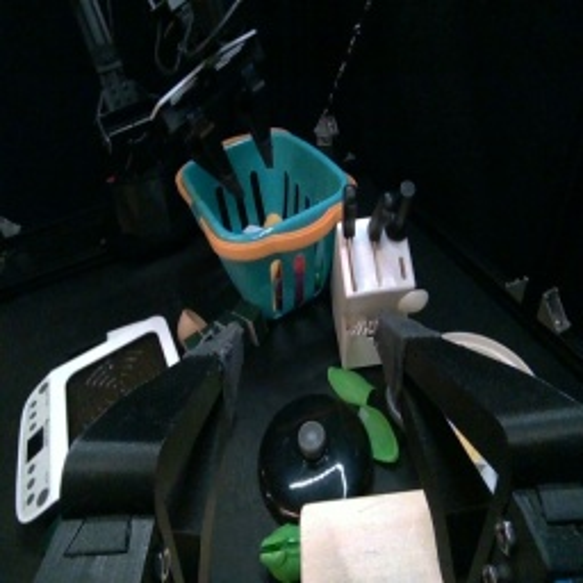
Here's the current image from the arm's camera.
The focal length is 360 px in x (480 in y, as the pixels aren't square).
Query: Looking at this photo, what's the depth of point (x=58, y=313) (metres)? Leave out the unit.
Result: 0.550
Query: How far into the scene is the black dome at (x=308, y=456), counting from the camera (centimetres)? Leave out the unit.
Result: 31.5
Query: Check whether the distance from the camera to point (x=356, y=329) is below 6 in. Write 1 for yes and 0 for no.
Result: 0
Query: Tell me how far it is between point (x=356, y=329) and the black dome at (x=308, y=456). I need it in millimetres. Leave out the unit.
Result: 105
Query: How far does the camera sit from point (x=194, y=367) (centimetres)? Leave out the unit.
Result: 10.5
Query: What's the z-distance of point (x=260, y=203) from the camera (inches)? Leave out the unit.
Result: 22.1
